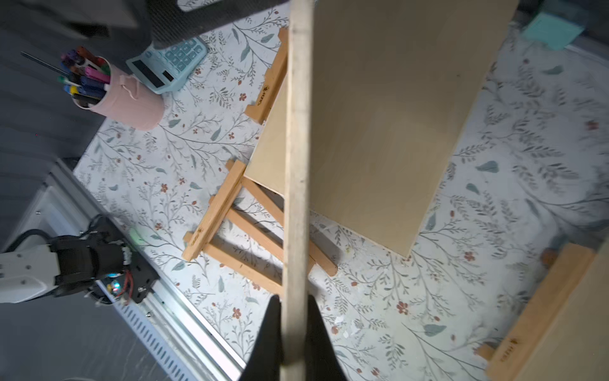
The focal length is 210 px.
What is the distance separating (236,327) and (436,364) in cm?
33.7

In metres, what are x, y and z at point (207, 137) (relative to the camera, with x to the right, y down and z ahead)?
(-0.187, -0.099, 0.457)

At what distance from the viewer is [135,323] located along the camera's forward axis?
1.485ft

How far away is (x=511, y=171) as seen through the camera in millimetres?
323

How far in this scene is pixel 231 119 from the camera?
1.470 ft

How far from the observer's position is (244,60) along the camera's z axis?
1.490ft

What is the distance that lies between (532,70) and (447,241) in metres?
0.28

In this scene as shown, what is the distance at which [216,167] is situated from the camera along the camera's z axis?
1.462 ft

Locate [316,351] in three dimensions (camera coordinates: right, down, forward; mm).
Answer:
(7, 50, 69)

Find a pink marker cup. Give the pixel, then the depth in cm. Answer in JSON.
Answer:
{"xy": [128, 105], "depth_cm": 40.6}

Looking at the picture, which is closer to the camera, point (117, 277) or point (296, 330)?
point (296, 330)

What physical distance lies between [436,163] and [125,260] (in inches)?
23.86

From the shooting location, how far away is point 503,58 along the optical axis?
13.43 inches

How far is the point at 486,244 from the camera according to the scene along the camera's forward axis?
0.32m

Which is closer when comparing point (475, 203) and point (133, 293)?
point (475, 203)

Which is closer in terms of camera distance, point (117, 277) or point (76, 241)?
point (76, 241)

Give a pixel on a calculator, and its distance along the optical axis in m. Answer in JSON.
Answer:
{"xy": [167, 63], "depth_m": 0.474}

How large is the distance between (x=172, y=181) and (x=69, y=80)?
219 millimetres

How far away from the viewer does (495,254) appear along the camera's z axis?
1.046 feet
